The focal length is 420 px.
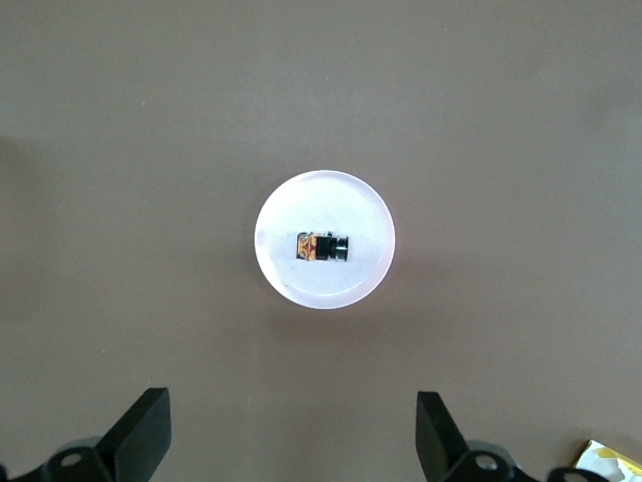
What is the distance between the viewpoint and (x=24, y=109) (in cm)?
55.3

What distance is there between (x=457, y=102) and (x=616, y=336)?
0.398 metres

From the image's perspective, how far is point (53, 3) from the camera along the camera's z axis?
53.4 cm

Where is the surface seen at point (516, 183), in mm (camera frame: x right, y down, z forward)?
(260, -77, 557)

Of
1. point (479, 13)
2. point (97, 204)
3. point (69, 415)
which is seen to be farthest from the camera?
point (69, 415)

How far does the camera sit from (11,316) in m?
0.591

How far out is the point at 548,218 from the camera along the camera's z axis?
1.845 feet

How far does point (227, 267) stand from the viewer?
0.578m

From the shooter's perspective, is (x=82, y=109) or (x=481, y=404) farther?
(x=481, y=404)

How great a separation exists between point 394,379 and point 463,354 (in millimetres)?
103

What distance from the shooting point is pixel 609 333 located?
0.583 meters

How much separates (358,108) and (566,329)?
421 mm

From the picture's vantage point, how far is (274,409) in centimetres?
60.5

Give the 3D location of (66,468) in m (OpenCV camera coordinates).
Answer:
(-0.062, 0.056, 0.102)

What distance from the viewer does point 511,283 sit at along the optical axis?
575 mm

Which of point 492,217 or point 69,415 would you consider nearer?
point 492,217

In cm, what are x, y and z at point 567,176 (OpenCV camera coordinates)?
(32.8, -8.5, 55.5)

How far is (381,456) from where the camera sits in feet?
2.006

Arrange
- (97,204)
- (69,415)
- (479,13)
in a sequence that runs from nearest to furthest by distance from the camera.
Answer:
1. (479,13)
2. (97,204)
3. (69,415)

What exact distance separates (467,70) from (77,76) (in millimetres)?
502

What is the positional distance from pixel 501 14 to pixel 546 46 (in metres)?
0.071

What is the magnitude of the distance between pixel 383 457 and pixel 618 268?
0.427 m

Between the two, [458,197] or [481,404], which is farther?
[481,404]
